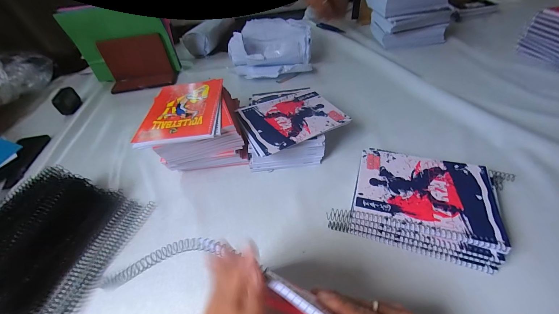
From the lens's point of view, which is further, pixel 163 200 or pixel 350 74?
pixel 350 74

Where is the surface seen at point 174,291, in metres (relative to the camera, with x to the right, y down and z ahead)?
(-0.153, 0.196, 0.357)

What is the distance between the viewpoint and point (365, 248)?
1.245 ft

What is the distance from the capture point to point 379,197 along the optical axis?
1.281 ft

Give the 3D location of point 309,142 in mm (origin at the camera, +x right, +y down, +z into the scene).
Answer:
(59, -28, 481)

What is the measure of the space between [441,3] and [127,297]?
3.441 ft

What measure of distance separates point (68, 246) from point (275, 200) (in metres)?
0.348

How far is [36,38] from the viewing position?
1185mm

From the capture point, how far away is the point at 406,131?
54.4cm

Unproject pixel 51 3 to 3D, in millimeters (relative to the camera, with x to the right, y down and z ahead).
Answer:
(-1122, -759, 1209)

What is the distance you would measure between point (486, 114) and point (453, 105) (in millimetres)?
65

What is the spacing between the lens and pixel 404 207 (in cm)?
37.4

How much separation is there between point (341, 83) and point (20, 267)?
76.1cm

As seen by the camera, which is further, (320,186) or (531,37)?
(531,37)

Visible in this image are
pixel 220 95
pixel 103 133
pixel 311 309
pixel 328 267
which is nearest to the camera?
pixel 311 309

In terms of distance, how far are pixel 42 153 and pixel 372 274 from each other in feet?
2.595

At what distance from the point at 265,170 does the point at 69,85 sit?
2.764 ft

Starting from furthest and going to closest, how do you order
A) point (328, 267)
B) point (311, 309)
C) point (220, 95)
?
1. point (220, 95)
2. point (328, 267)
3. point (311, 309)

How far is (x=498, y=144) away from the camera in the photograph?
19.28 inches

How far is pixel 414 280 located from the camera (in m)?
0.369

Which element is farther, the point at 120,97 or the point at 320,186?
the point at 120,97

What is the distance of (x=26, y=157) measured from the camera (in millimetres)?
596

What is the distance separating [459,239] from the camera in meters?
0.334
